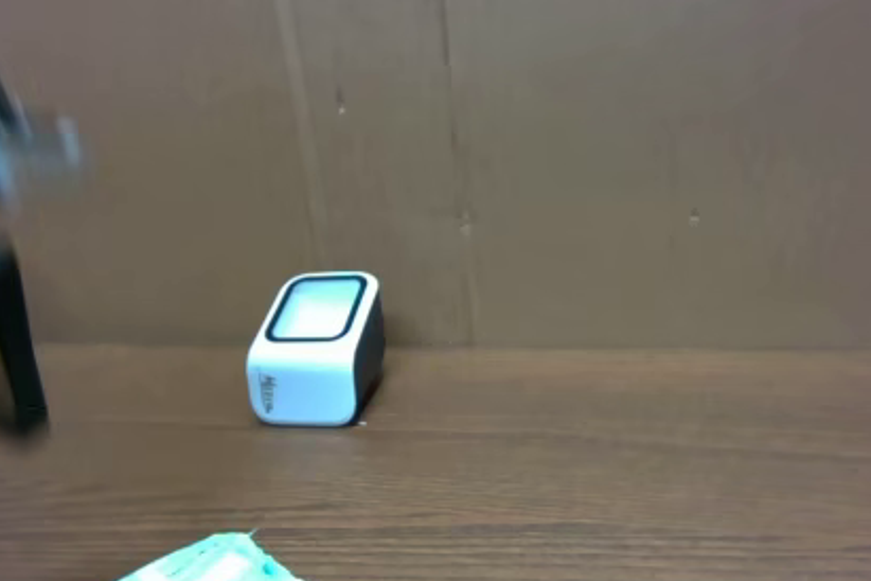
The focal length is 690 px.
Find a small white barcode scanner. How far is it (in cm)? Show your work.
Location: (316, 355)
Endpoints: (251, 348), (384, 348)
Size in the image = 384 - 251 = 133 px
Real size ≈ 10.7 cm
Distance = focal length × real size / size in the image = 690 × 10.7 / 133 = 55.5 cm
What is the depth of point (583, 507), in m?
0.413
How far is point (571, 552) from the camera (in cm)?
37.8
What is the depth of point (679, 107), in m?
0.520
